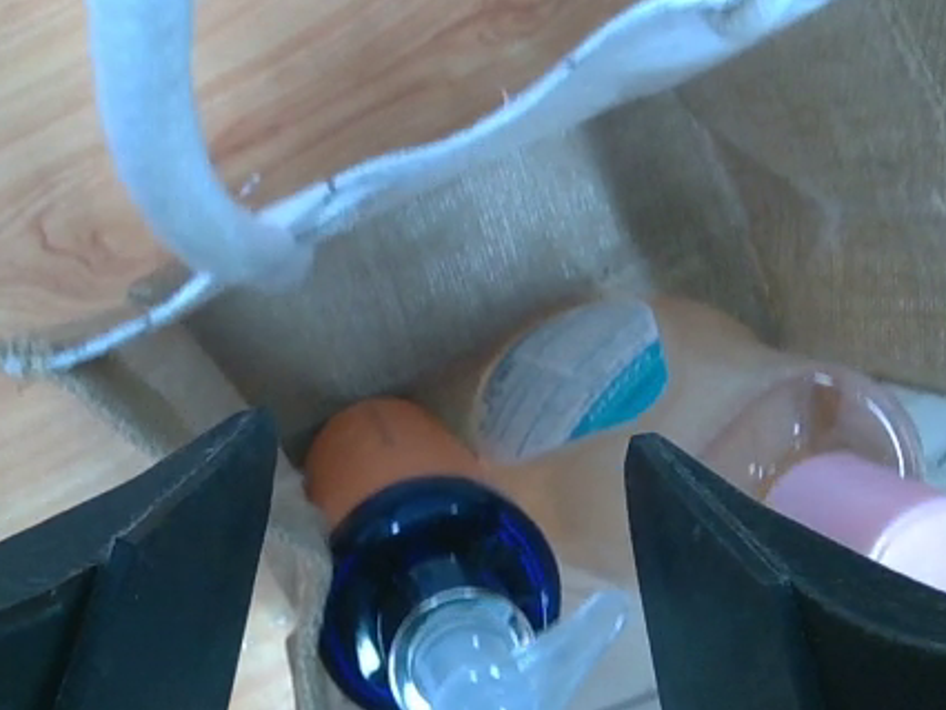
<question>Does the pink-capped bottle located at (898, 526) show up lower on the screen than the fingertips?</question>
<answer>Yes.</answer>
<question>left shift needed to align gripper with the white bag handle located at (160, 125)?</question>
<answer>Yes.</answer>
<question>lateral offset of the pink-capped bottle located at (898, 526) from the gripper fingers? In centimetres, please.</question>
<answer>Right 7 cm.</answer>
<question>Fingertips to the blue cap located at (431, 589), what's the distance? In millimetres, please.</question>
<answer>39 mm.</answer>
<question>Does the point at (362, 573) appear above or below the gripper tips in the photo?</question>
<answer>Below.</answer>
